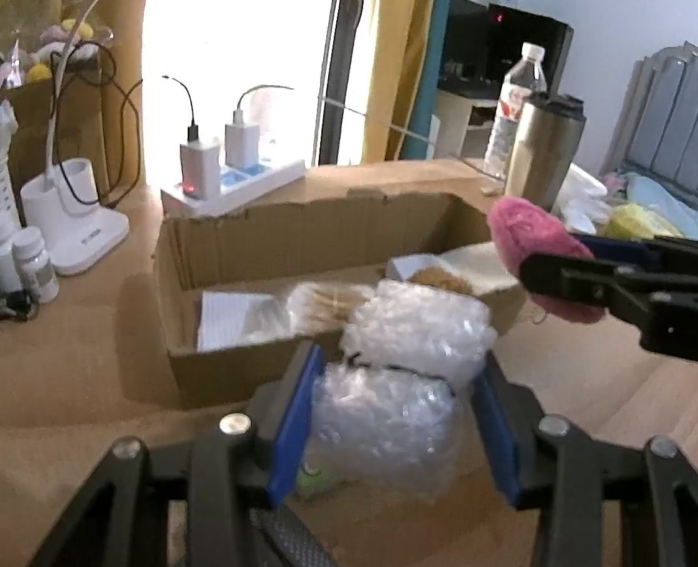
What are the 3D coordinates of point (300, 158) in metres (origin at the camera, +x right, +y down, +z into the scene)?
(-0.067, -0.164, 0.484)

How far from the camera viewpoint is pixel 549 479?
0.061 meters

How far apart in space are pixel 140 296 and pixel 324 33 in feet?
3.937

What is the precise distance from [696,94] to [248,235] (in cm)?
232.2

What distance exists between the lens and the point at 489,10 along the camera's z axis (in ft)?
4.731

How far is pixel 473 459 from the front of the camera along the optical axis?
0.211 metres

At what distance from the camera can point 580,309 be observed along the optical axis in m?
0.147

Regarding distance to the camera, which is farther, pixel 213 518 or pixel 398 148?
pixel 398 148

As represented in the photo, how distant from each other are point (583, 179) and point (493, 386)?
1.997ft

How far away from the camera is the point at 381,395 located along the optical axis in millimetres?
96

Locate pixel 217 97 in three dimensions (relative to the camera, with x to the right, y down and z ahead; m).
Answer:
(-0.696, -0.924, 1.699)

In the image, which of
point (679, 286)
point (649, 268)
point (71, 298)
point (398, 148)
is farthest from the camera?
point (398, 148)

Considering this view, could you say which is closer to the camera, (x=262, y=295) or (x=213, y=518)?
(x=213, y=518)

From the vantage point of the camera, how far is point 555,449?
0.214 feet

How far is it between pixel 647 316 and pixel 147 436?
0.847 feet

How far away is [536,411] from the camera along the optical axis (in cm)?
8.1

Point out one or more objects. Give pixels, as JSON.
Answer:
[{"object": "clear crinkly bag", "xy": [307, 306]}]

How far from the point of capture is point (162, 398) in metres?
0.223
